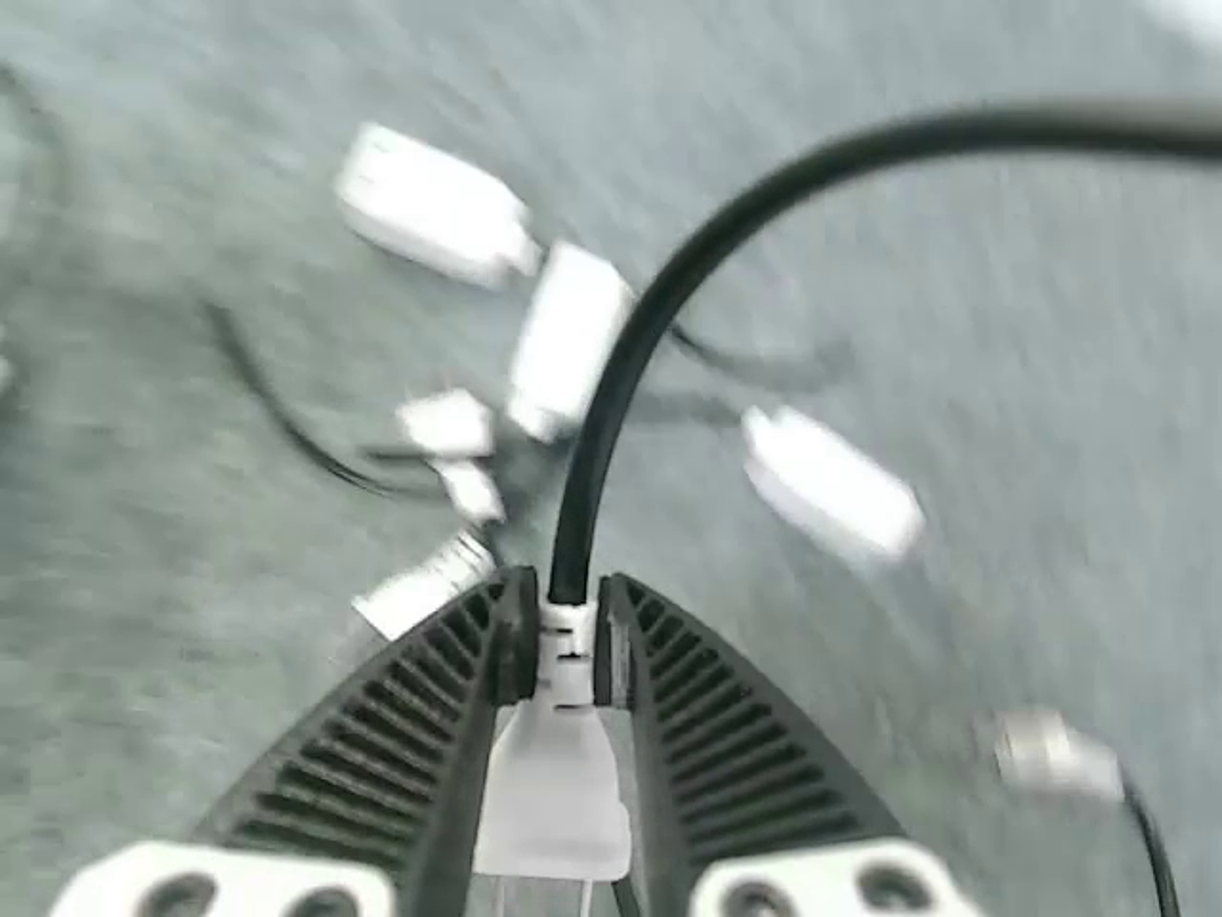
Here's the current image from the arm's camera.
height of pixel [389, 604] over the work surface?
Its height is 0.0cm.
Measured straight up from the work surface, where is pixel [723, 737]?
Its height is 17.2cm.
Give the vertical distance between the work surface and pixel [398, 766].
It's 16.9cm up.
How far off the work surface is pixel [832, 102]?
Its height is 0.0cm.
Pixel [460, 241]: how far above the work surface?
It's 1.9cm up.
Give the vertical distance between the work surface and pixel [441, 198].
Its height is 2.0cm.
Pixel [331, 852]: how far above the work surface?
Its height is 17.9cm.
